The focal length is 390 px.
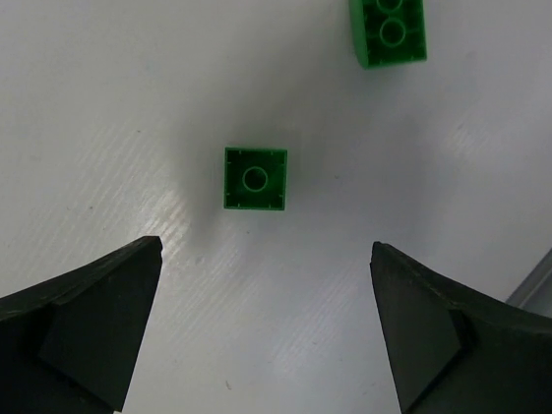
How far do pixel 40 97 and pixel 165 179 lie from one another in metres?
0.079

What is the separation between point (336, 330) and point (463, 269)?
89 millimetres

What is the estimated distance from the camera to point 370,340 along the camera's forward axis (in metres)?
0.244

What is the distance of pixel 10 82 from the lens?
0.206m

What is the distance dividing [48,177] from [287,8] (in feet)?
0.531

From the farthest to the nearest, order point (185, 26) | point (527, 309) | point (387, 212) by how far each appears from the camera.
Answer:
point (527, 309), point (387, 212), point (185, 26)

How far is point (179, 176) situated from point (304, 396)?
160 mm

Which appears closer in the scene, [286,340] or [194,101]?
[194,101]

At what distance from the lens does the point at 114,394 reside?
111mm

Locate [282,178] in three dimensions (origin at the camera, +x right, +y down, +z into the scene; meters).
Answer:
(0.004, -0.015, 0.203)

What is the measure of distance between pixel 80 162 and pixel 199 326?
0.118 metres

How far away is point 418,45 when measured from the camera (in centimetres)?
19.4

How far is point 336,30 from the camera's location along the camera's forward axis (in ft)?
0.691

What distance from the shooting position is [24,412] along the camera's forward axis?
7.4 cm

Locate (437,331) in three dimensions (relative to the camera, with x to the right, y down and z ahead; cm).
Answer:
(3.7, 2.8, 8.7)

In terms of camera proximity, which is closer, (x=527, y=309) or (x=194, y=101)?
(x=194, y=101)

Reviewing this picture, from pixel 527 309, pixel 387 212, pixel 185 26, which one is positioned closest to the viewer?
pixel 185 26

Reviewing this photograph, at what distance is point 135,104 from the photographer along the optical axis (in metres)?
0.212

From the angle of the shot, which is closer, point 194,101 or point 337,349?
point 194,101

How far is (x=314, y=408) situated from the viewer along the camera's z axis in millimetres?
250

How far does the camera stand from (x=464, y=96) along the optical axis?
8.68 inches

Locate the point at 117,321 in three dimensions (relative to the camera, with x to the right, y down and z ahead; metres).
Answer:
(-0.046, 0.033, 0.112)

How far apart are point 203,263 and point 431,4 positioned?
0.640ft
